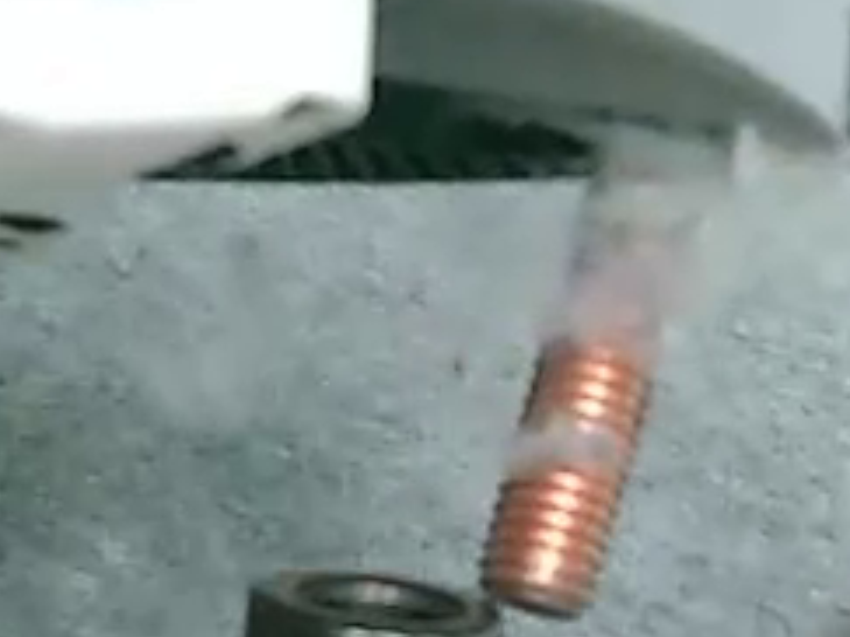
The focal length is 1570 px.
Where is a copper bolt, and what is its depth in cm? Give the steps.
Location: (582, 407)
Endpoints: (529, 611), (603, 345)
Size in pixels = √((603 - 529)² + (611 - 345)²) = 276 px
Physical size ≈ 2.2 cm
Distance from the camera = focal length × physical size / size in pixels = 1570 × 2.2 / 276 = 12.5 cm
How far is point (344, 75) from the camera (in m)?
0.08
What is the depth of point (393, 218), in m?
0.45
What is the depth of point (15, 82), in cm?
7.5
